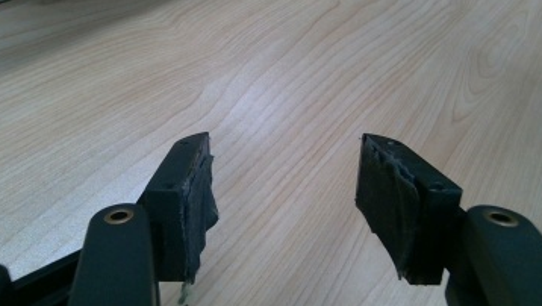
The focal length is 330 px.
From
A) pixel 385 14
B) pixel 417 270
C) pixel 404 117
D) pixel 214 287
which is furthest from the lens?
pixel 385 14

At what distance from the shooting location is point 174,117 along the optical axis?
172 mm

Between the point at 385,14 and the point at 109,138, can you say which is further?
the point at 385,14

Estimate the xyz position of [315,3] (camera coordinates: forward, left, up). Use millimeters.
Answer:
(260, -35, 117)

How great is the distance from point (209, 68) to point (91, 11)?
0.246 ft

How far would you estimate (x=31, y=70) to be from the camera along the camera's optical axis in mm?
155

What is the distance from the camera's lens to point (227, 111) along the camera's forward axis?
18.5 centimetres

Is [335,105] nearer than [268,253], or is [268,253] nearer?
[268,253]

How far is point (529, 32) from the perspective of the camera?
36.5 centimetres

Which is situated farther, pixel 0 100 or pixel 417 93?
pixel 417 93

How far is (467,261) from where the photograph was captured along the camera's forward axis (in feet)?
0.233

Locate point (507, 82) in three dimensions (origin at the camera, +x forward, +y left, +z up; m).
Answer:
(0.305, -0.212, 0.063)

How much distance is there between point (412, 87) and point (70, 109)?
0.229 meters

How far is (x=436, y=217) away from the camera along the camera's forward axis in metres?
0.075

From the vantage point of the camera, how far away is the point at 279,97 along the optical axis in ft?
0.666

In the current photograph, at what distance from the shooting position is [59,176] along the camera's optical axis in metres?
0.139

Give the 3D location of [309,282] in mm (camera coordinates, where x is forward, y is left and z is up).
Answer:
(157, -18, -62)

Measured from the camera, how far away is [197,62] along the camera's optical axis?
7.61 inches

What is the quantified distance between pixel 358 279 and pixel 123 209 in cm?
13.3

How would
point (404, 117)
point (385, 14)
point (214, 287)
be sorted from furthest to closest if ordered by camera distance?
point (385, 14) → point (404, 117) → point (214, 287)

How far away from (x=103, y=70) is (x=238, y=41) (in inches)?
3.36

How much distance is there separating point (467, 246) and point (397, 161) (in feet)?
0.083

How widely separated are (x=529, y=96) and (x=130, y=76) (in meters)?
0.334
